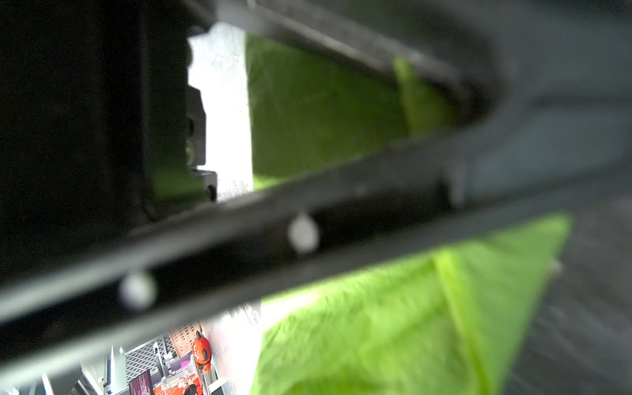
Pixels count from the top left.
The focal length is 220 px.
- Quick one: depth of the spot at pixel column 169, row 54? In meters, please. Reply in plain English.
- Close to 0.042 metres.
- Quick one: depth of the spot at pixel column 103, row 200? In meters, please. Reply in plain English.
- Close to 0.033 metres.
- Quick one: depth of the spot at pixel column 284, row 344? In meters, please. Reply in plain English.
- Close to 0.067 metres.
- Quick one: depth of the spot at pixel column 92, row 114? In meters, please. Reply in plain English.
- Close to 0.031 metres.
